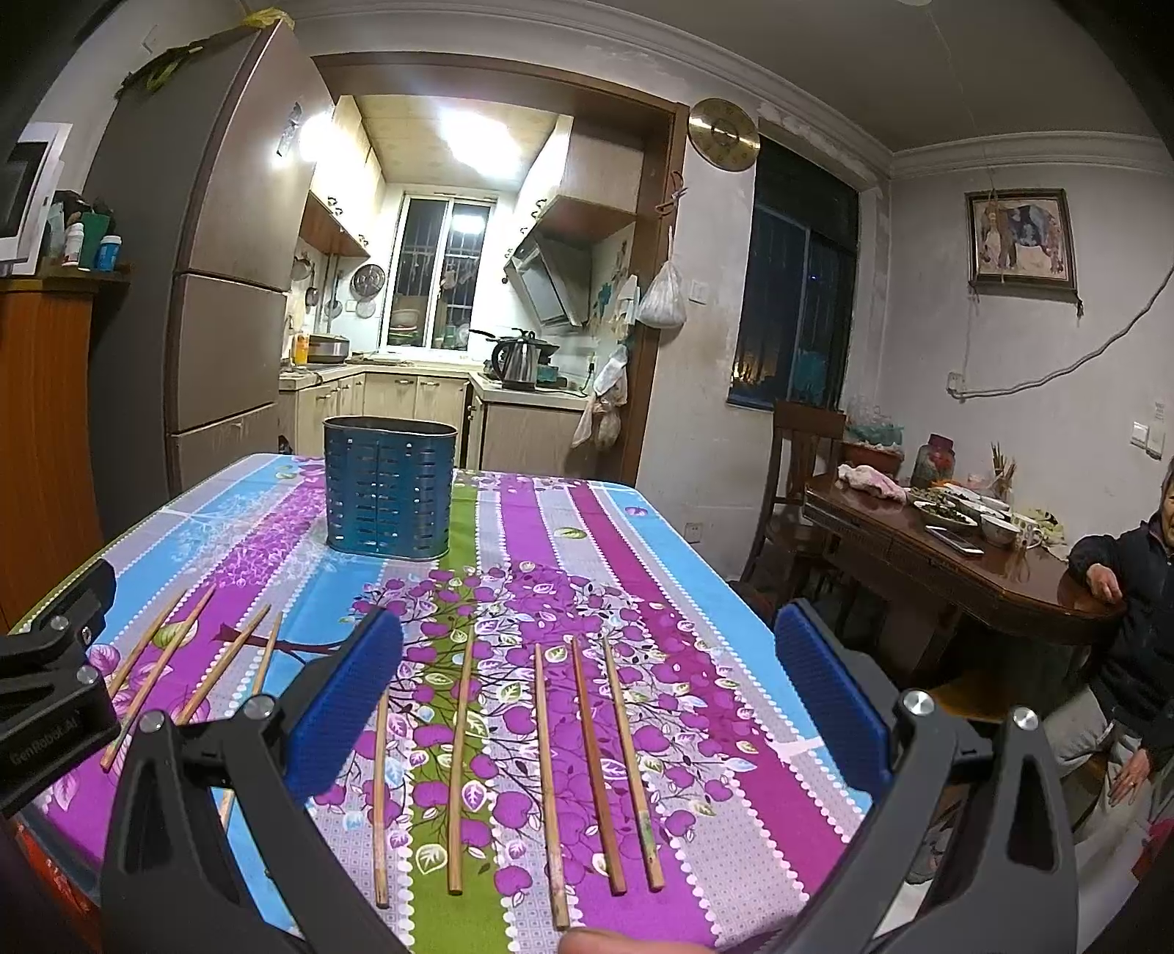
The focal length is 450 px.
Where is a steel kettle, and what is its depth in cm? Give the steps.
Pixel: (515, 356)
Edge pixels: (491, 356), (538, 362)
Size in pixels = √((538 - 491)² + (362 - 356)²) = 47 px
Real size ≈ 21.2 cm
Depth = focal length × real size / size in pixels = 450 × 21.2 / 47 = 203.0 cm
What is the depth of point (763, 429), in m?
1.90
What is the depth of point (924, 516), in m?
0.90
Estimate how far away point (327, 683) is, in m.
0.07
